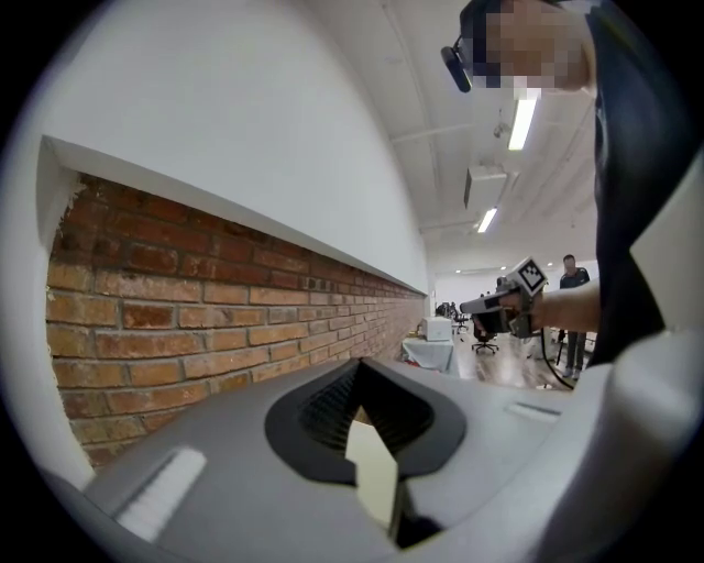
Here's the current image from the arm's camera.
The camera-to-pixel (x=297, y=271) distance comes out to 0.58 metres.
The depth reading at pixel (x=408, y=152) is 1.82 metres.
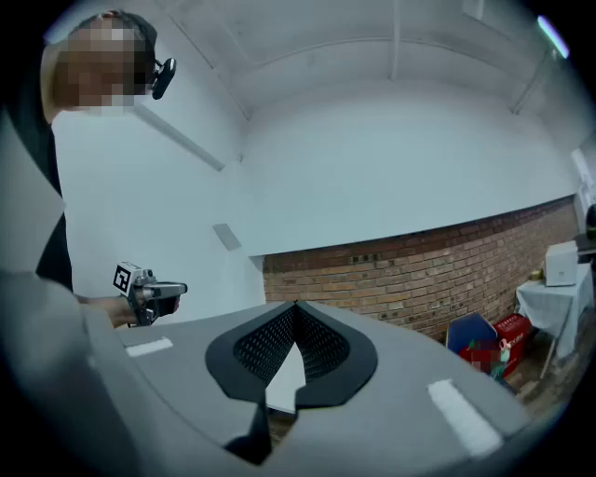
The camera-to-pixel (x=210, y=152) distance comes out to 0.88 metres.
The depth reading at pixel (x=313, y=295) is 0.97 metres.
